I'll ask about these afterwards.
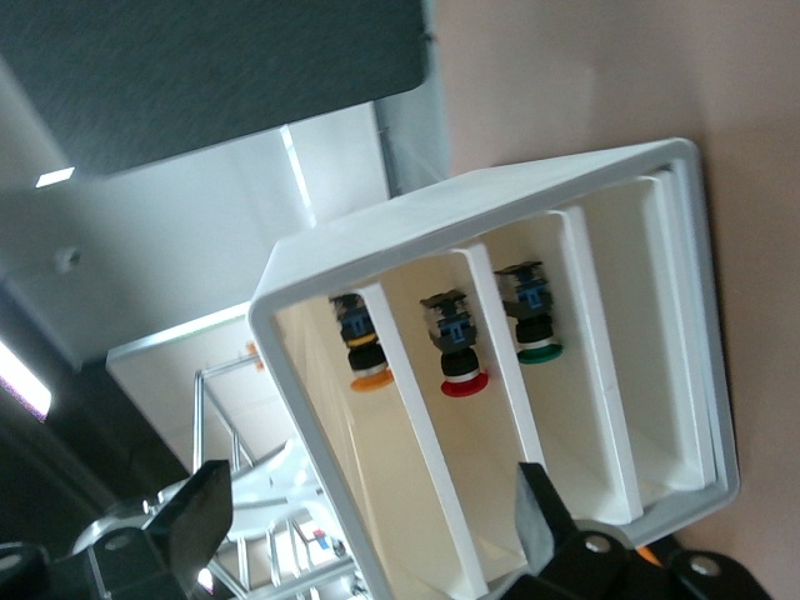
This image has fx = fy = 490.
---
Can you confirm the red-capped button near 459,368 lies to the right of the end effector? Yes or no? Yes
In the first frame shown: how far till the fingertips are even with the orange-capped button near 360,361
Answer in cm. 19.9 centimetres
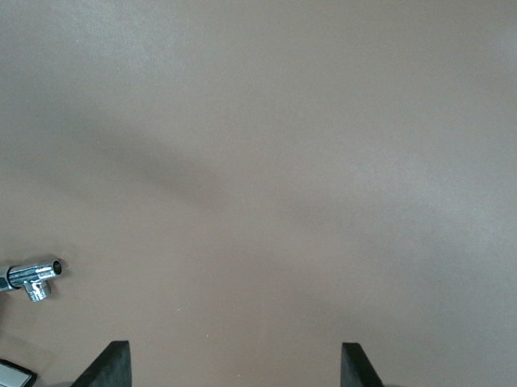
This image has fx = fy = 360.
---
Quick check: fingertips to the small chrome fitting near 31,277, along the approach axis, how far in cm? 18.5 centimetres
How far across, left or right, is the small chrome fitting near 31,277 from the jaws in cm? 21.2 centimetres left
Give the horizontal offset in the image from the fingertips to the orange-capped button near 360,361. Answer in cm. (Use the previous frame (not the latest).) 2.2 centimetres left
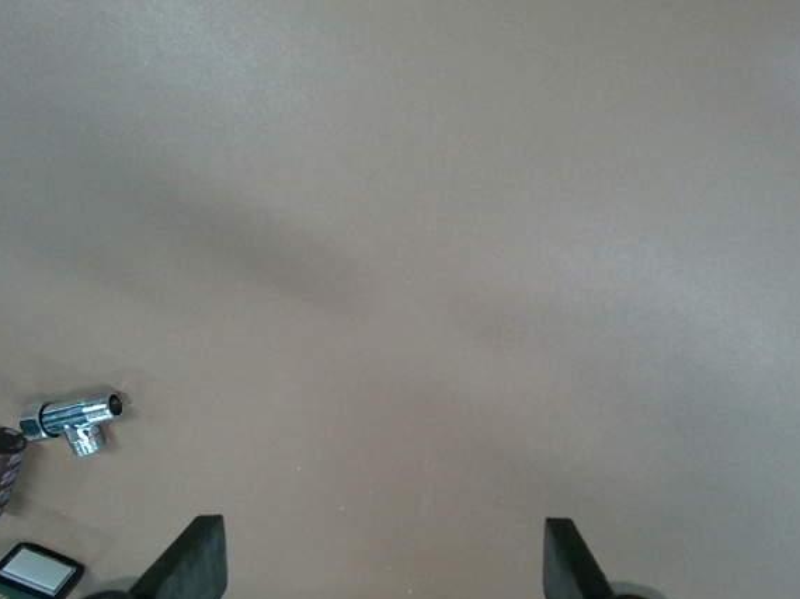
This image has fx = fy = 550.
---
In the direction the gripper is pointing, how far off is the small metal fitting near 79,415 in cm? 18.4 centimetres
